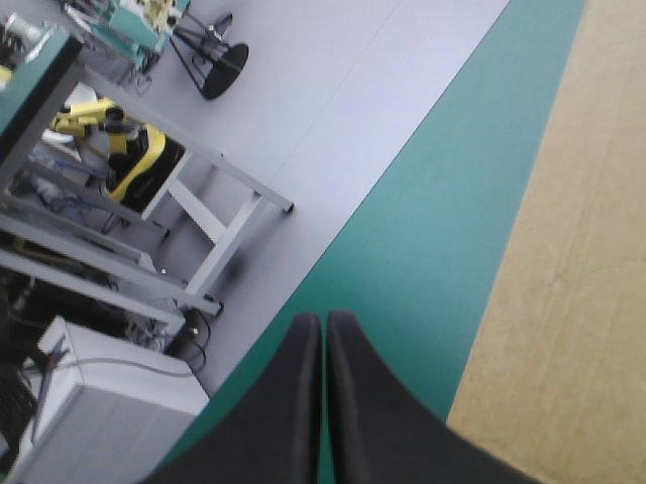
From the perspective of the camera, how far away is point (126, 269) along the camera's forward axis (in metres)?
1.81

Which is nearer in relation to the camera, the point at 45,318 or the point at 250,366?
the point at 250,366

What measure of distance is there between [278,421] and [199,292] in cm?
191.7

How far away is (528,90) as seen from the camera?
1.696ft

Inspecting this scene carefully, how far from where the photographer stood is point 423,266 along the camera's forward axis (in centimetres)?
48.7

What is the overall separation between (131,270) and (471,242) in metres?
1.59

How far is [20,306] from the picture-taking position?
73.14 inches

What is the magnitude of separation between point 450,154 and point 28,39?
3.28 metres

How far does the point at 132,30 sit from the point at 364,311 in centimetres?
290.7

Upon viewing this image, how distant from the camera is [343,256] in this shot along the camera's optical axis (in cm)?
55.9

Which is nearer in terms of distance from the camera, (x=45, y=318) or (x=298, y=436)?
(x=298, y=436)

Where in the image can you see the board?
[575,253]

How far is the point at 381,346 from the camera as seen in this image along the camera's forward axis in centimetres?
47.3

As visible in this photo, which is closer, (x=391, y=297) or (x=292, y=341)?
(x=292, y=341)

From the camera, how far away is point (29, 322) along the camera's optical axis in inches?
72.62

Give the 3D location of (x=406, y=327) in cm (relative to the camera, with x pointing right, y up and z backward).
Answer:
(8.0, -10.3, -46.6)

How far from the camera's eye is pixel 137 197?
9.794 ft

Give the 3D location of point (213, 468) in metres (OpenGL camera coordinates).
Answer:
(-0.013, -0.030, -0.060)
